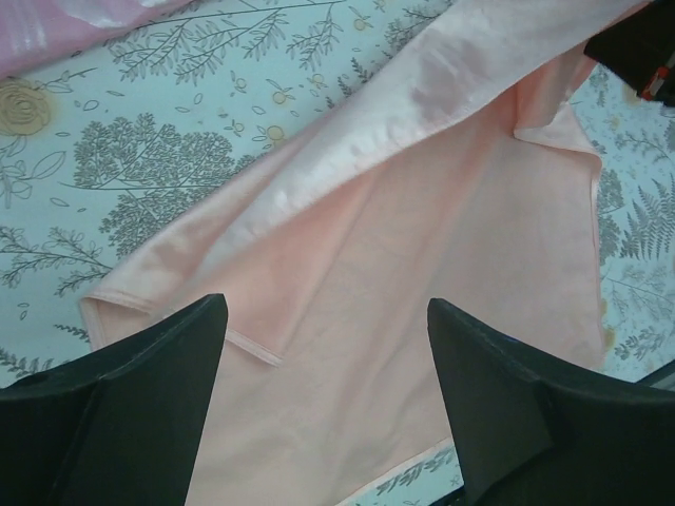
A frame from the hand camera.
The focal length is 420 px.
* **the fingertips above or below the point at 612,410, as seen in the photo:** Above.
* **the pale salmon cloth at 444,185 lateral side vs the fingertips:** Right.
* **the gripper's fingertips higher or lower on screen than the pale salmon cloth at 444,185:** Lower.
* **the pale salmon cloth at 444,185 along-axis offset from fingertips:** 18.6 cm.
